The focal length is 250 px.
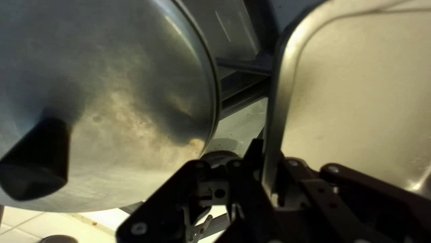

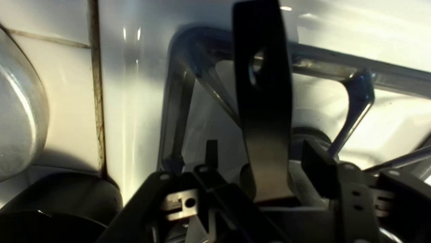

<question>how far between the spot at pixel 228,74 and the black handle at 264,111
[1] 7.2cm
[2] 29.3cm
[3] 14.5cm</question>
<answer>[1]</answer>
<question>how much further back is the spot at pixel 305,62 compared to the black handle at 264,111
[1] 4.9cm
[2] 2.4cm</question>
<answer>[1]</answer>
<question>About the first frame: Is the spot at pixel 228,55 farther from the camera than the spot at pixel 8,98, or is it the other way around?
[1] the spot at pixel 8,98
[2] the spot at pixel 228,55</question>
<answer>[2]</answer>
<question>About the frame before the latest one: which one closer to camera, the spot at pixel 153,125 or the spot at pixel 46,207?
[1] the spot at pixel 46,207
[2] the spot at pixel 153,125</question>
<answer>[2]</answer>
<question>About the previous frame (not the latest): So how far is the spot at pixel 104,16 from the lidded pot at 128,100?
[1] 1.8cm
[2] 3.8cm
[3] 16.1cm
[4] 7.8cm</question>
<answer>[2]</answer>
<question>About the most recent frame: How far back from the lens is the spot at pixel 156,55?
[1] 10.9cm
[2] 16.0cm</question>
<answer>[2]</answer>
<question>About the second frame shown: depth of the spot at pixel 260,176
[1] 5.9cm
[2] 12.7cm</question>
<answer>[2]</answer>
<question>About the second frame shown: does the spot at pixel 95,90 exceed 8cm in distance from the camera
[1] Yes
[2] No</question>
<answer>[1]</answer>
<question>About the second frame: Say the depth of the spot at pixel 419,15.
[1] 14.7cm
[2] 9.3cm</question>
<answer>[1]</answer>
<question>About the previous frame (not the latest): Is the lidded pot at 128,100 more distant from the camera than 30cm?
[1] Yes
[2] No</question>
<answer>[2]</answer>
